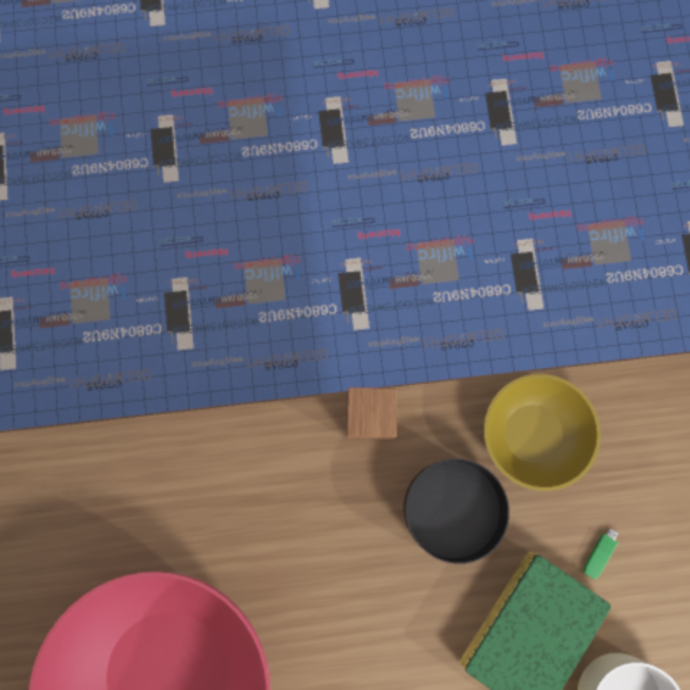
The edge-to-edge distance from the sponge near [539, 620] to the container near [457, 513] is 3.2 cm.
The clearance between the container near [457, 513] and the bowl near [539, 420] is 0.7 cm.
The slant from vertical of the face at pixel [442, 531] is 90 degrees.
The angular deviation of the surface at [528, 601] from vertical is 90 degrees.
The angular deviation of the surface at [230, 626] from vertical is 44 degrees.
